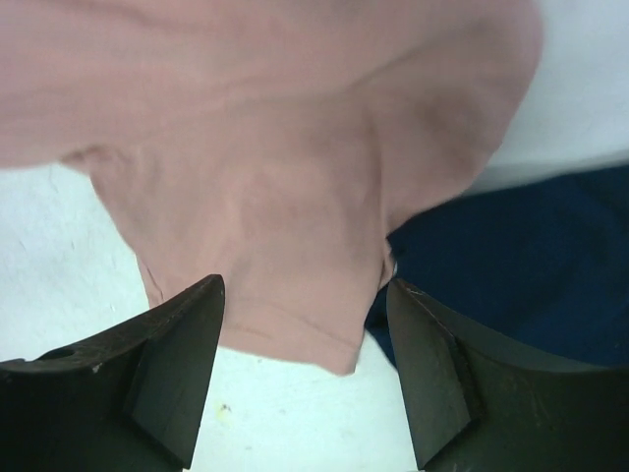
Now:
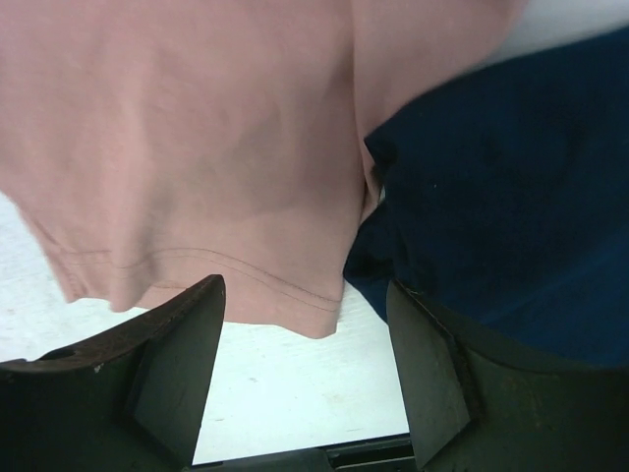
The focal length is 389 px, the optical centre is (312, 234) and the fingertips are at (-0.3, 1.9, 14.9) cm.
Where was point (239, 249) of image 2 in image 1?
[289, 302]
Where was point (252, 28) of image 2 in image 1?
[318, 163]
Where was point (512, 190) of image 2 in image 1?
[481, 274]
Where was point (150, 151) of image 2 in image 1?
[239, 231]
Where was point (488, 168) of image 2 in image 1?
[465, 259]
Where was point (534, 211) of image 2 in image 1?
[496, 289]
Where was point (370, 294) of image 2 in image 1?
[383, 342]
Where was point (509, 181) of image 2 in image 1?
[479, 268]
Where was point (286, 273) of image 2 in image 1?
[321, 322]
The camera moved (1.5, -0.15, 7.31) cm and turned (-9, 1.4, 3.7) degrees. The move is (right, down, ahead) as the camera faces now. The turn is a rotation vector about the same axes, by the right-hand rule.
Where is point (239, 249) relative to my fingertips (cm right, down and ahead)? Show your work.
Match in image 1: (289, 302)
Lens distortion: small
Without the rotation = (289, 302) rotated by (9, -1.4, -3.7) degrees = (282, 242)
Parallax in x = 282 - 239 = 43 px
Pixels from centre = 282 - 312 = -30 px
Depth = (focal length * move right - pixels from centre * move ahead) / parallax = (389 * 1.5 - (-30) * 7.31) / 43 = (583.5 - (-219.3)) / 43 = 802.8 / 43 = 18.7 cm
Right of the camera = (x - centre x) * depth / focal length = (239 - 312) * 18.7 / 389 = -3.5 cm
Down from the camera = (y - centre y) * depth / focal length = (249 - 234) * 18.7 / 389 = 0.7 cm
From the fingertips = (right, down, depth) - fingertips = (-3.5, 0.7, 18.7) - (-0.3, 1.9, 14.9) = (-3.2, -1.2, 3.8) cm
Would closing now pinch that exact spot? no
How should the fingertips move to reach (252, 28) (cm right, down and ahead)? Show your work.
Match in image 1: (318, 163)
Lens distortion: small
Without the rotation = (318, 163) rotated by (9, -1.4, -3.7) degrees = (302, 98)
Parallax in y = 98 - 28 = 70 px
Pixels from centre = 98 - 234 = -136 px
Depth = (focal length * move down - pixels from centre * move ahead) / parallax = (389 * (-0.15) - (-136) * 7.31) / 70 = (-58.35 - (-994.16)) / 70 = 935.81 / 70 = 13.4 cm
Right of the camera = (x - centre x) * depth / focal length = (252 - 312) * 13.4 / 389 = -2.1 cm
Down from the camera = (y - centre y) * depth / focal length = (28 - 234) * 13.4 / 389 = -7.1 cm
From the fingertips = (right, down, depth) - fingertips = (-2.1, -7.1, 13.4) - (-0.3, 1.9, 14.9) = (-1.8, -9.0, -1.5) cm
Would closing now pinch that exact spot? no
